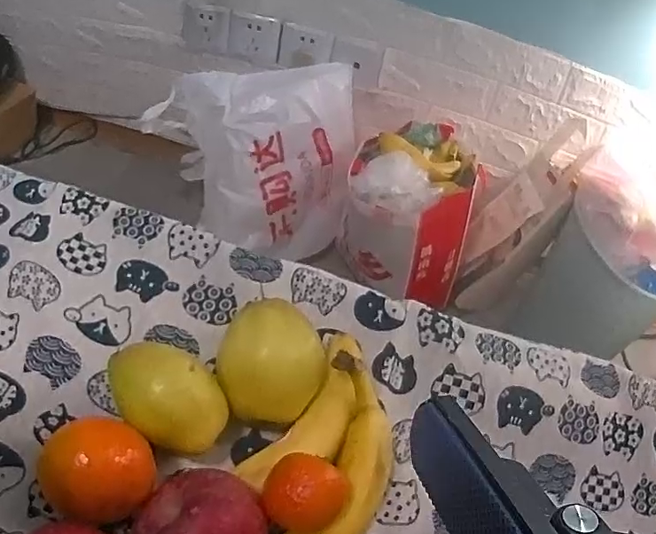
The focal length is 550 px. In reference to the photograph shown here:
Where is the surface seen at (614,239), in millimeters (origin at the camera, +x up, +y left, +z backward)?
(33, -407, -689)

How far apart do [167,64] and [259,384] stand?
0.77 m

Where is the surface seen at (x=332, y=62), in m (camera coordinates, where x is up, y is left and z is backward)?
(0.327, -0.019, -0.845)

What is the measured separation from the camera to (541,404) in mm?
388

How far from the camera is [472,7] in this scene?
730 millimetres

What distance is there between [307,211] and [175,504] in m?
0.65

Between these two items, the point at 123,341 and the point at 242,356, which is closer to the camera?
the point at 242,356

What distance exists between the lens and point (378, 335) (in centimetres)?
40.6

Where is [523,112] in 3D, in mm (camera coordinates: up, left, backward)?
(240, -328, -825)

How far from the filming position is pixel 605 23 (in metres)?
0.69

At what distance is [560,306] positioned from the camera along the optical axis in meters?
0.80

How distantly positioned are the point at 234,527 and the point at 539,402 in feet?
0.81

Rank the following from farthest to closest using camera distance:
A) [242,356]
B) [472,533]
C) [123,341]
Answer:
[123,341], [242,356], [472,533]

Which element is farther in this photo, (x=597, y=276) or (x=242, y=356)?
(x=597, y=276)

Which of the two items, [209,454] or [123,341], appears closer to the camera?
[209,454]

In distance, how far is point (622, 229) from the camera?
0.69m

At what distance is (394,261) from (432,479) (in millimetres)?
670

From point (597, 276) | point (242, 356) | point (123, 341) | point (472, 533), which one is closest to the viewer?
point (472, 533)

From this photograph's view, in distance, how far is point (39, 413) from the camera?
0.32 metres

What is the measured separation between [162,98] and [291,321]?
0.77 metres

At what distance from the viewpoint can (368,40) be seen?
0.81 m

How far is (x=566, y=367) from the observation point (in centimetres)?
41.4

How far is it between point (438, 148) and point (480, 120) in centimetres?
11.4
